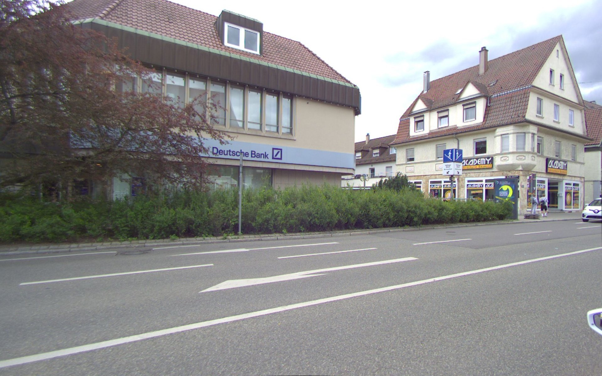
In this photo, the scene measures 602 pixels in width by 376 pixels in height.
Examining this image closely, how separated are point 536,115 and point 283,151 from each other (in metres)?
23.3

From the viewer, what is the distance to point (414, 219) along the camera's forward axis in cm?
1426

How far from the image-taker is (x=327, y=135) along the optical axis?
1919 centimetres

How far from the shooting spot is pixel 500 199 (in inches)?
730

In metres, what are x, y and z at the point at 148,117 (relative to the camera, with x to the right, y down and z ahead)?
(-5.32, -2.41, 10.60)

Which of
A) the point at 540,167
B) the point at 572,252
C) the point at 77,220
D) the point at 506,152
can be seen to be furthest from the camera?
the point at 540,167

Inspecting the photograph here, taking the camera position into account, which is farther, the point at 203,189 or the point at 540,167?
the point at 540,167

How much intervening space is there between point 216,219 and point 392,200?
24.5 ft

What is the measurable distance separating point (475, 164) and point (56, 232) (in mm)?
29543

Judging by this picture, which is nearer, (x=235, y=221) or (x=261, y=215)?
(x=261, y=215)

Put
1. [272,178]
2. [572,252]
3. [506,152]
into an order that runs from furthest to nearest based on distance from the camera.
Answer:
[506,152] > [272,178] > [572,252]

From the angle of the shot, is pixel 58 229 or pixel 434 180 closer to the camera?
pixel 58 229

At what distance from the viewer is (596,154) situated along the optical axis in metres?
33.5

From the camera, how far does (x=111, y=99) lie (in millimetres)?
8706

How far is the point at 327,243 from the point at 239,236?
310cm

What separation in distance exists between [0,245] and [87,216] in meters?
1.94

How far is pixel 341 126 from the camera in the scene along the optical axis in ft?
65.0

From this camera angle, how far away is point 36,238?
8380 mm

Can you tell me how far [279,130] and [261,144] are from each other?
1.44 meters

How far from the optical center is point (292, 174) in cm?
1895

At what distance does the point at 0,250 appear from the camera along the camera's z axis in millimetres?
7562

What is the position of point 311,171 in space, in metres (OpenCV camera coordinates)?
(0.52, -1.12, 19.63)

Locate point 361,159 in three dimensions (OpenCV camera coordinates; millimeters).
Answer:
(8560, -4420, 45261)
